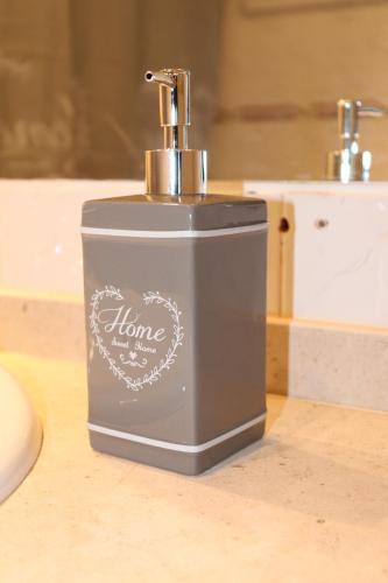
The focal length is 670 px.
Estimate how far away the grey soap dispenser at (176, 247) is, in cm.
43.8
